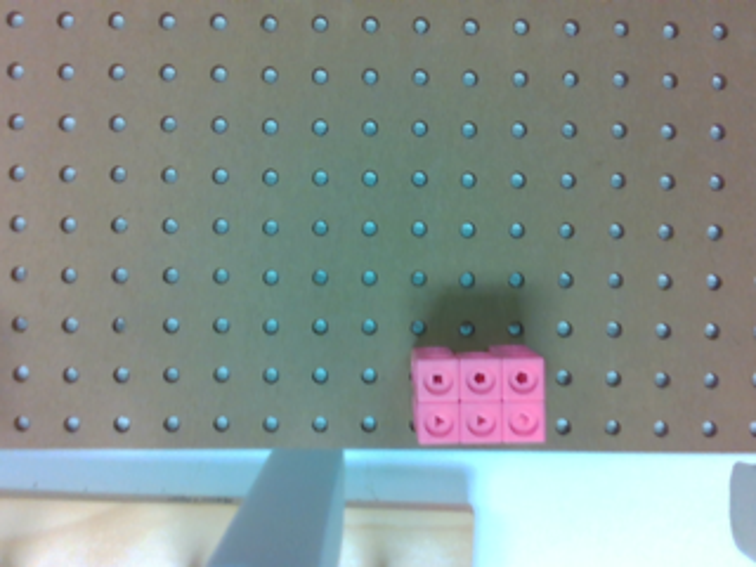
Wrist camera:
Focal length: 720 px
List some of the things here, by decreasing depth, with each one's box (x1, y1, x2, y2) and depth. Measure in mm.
- brown pegboard: [0, 0, 756, 451], 371 mm
- light wooden board: [0, 498, 475, 567], 366 mm
- pink plastic block: [503, 402, 546, 444], 340 mm
- pink plastic block: [461, 402, 503, 444], 338 mm
- pink plastic block: [489, 345, 546, 402], 338 mm
- pink plastic block: [413, 402, 461, 444], 338 mm
- pink plastic block: [458, 352, 501, 402], 337 mm
- pink plastic block: [411, 347, 458, 402], 336 mm

